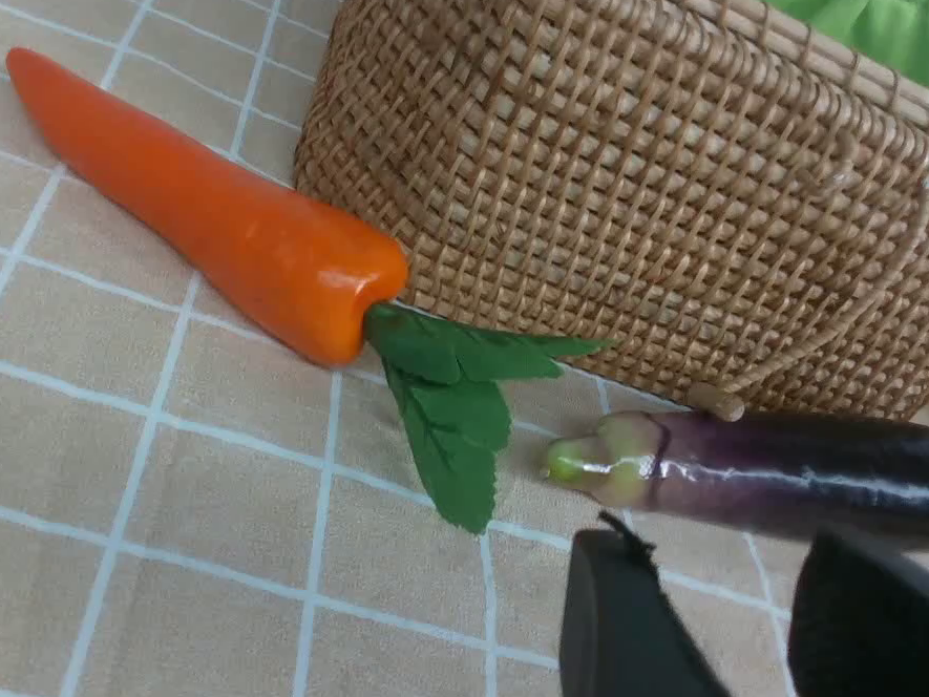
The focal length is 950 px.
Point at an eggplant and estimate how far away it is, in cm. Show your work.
Pixel: (808, 472)
Edges: (769, 536), (781, 413)
Size in the image = √((781 − 769)² + (536 − 413)²) = 124 px
Physical size ≈ 3.9 cm
Depth = focal length × physical size ÷ size in the image = 950 × 3.9 ÷ 124 = 29.9 cm
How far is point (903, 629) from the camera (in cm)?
9.4
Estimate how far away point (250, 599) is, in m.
0.230
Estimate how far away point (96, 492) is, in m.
0.233
